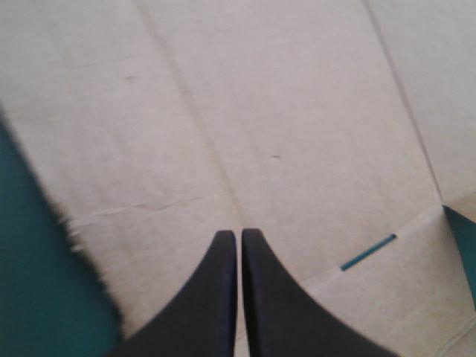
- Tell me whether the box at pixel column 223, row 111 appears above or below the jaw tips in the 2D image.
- Above.
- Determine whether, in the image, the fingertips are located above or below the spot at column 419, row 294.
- Above.
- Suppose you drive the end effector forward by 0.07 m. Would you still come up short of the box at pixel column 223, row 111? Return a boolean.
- True
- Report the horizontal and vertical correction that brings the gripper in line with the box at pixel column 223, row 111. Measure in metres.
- Left 0.008 m, then up 0.016 m.
